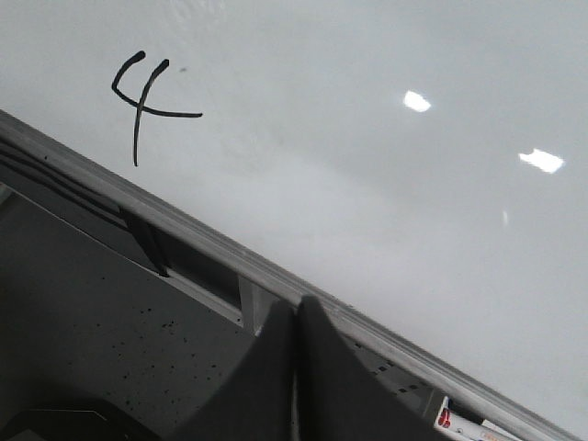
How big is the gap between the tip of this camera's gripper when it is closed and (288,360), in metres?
0.033

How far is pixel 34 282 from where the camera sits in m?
1.114

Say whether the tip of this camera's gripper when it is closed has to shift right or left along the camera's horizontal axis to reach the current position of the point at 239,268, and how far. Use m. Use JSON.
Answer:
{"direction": "left", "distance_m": 0.041}

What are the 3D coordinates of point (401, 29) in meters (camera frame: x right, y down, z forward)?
(0.053, -0.093, 0.233)

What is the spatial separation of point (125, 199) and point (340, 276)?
0.530 feet

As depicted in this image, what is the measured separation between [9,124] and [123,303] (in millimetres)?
846

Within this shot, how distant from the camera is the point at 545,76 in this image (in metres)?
0.218

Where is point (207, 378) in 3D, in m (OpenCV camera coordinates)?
(-0.208, 0.388, 1.043)

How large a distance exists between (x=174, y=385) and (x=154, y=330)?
0.137 m

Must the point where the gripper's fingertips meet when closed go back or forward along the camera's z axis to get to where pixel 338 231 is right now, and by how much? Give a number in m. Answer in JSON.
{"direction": "forward", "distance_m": 0.163}

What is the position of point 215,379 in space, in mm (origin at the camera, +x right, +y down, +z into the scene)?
(-190, 390, 1044)

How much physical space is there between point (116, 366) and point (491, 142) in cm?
103.1

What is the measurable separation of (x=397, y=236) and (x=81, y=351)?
1009 millimetres

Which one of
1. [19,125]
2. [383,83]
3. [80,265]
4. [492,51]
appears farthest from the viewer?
[80,265]

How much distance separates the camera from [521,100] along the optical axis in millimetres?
225

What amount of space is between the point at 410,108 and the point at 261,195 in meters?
0.106

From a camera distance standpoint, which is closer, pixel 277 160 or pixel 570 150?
pixel 570 150

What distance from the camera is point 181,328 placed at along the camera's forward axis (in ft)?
3.573

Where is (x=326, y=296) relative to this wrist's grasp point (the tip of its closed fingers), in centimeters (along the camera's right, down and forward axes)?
(1.8, 2.4, 17.9)

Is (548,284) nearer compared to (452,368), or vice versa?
(548,284)

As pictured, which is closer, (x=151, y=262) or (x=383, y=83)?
(x=383, y=83)

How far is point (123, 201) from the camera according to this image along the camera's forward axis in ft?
1.057

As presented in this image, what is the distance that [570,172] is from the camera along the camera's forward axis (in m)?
0.227

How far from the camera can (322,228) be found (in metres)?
0.283

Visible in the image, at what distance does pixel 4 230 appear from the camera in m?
1.163

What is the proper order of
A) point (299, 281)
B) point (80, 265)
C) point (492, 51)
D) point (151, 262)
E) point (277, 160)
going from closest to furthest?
point (492, 51)
point (277, 160)
point (299, 281)
point (151, 262)
point (80, 265)

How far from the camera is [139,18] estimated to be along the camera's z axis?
0.920 ft
